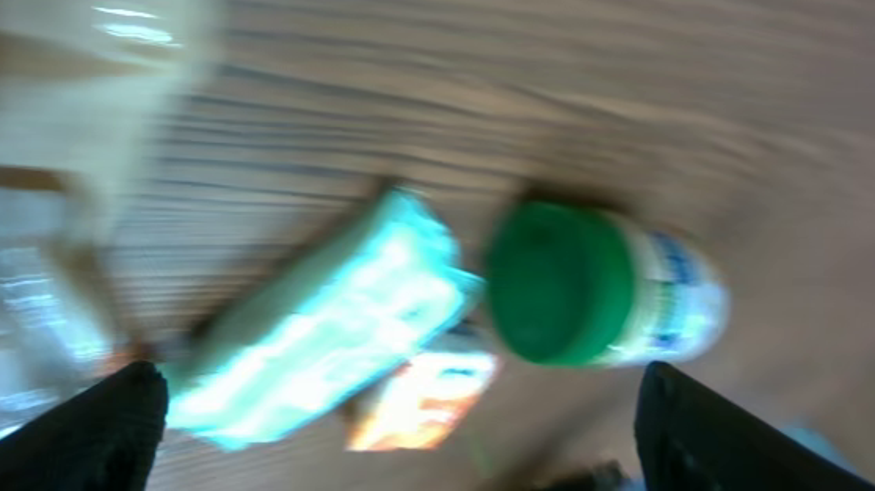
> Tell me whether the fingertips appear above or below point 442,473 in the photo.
above
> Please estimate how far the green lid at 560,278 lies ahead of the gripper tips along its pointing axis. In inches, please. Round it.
4in
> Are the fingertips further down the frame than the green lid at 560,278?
yes
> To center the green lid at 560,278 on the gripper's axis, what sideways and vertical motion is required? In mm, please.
right 69mm, down 45mm
